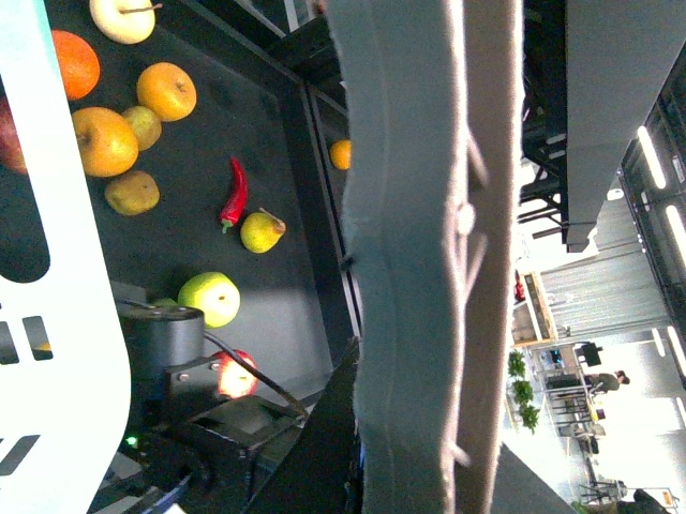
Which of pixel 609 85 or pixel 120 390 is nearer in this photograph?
pixel 120 390

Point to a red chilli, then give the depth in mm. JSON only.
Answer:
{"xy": [235, 194], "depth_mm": 741}

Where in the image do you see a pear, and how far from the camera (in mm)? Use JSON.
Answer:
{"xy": [262, 231], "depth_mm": 729}

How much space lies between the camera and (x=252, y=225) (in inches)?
28.73

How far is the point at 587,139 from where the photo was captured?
655 millimetres

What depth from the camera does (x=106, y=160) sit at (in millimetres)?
492

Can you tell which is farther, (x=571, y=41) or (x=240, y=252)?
(x=240, y=252)

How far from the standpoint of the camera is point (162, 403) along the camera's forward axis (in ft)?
0.874

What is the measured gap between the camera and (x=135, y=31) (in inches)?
23.48

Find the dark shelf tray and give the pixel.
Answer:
(182, 246)

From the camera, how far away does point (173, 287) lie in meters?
0.597

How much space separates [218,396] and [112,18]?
1.817 feet

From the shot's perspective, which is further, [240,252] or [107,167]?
[240,252]

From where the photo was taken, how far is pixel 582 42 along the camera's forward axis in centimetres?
39.1

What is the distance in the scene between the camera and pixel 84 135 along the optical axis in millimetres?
478

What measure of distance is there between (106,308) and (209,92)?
0.666 m

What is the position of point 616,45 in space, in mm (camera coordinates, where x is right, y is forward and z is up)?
(257, 396, 202)

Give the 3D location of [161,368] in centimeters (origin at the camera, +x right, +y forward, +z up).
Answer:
(-11.5, 27.0, -6.9)

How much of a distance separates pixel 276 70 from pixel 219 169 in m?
0.297

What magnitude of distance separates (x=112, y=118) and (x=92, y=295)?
37.5cm
